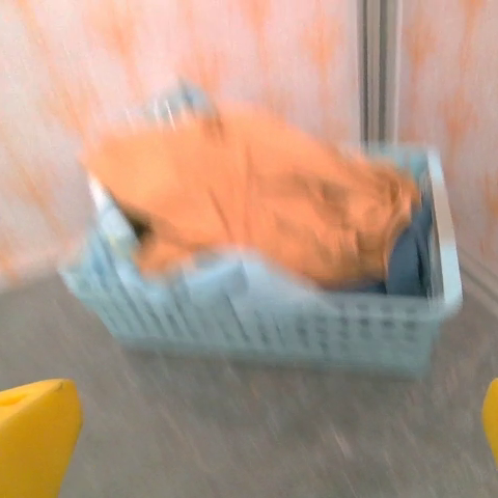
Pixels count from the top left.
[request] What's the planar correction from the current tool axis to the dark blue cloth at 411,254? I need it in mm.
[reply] In the end effector's frame, pointing the fingers straight at the dark blue cloth at 411,254 calls for a shift of 106 mm right and 79 mm down.
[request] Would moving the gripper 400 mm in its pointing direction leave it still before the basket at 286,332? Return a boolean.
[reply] false
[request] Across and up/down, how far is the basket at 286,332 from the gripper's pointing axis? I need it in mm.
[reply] The sideways and vertical offset from the gripper's axis to the basket at 286,332 is 4 mm right and 115 mm down.
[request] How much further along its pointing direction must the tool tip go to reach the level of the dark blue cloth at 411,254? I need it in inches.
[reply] 8.9 in or so.
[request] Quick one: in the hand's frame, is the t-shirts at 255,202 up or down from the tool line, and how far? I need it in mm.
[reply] In the end effector's frame, the vertical correction needed to align with the t-shirts at 255,202 is 42 mm down.
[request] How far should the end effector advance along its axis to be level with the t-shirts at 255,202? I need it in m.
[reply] Estimated 0.247 m.
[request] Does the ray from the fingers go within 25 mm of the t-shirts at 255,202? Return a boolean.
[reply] false
